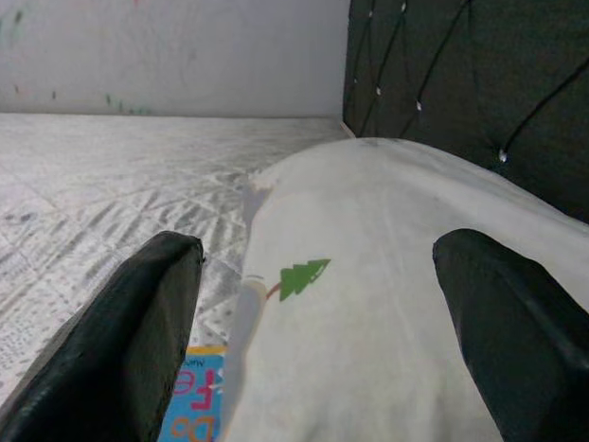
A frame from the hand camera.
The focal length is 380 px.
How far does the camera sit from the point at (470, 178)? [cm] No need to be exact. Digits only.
37
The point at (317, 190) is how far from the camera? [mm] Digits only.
393
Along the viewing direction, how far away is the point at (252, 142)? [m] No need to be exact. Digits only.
1.08
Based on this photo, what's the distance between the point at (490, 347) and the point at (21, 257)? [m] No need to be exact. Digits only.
0.63
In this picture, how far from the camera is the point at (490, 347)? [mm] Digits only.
80
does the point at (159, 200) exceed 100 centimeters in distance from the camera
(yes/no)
No
